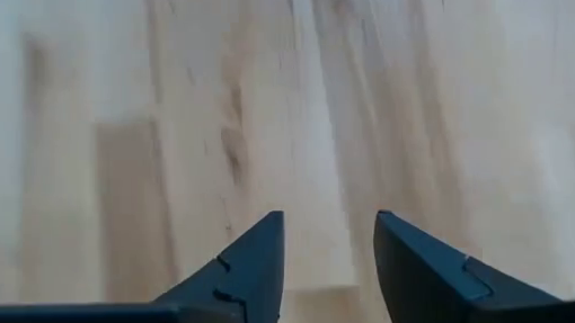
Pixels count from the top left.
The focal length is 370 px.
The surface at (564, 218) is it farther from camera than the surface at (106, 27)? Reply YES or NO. NO.
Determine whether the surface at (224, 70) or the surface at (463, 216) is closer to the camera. The surface at (463, 216) is nearer.
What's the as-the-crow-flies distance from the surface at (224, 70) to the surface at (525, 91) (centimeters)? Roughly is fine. Estimated: 15 centimeters.
